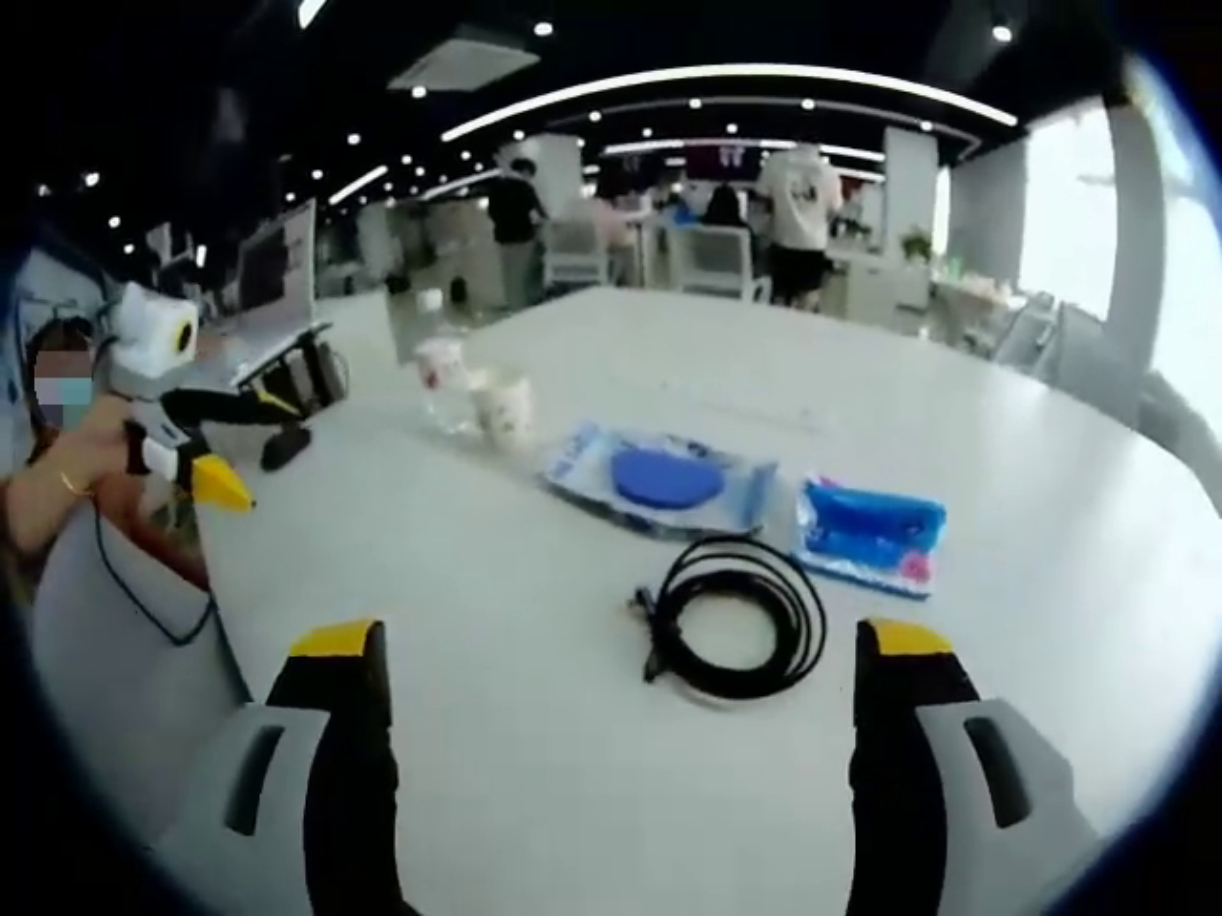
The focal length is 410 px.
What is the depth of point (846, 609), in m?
0.24
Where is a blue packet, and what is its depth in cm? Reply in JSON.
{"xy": [871, 531], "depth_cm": 28.2}
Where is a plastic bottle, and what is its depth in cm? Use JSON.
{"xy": [443, 382], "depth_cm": 43.9}
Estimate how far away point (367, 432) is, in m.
0.50
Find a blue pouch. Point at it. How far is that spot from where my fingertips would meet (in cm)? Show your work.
Where the fingertips would meet: at (652, 616), depth ≈ 12.8 cm
Blue pouch: at (663, 478), depth ≈ 37.3 cm
Forward = object depth - fingertip depth = 37.3 - 12.8 = 24.5 cm
Right of the fingertips ≈ 3.0 cm
Down from the fingertips ≈ -3.1 cm
Distance = √(forward² + right² + down²) = √(24.5² + 3.0² + (-3.1)²) = 24.9 cm
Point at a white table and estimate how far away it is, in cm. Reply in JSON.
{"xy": [478, 647], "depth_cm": 24.0}
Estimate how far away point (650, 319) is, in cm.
85.6
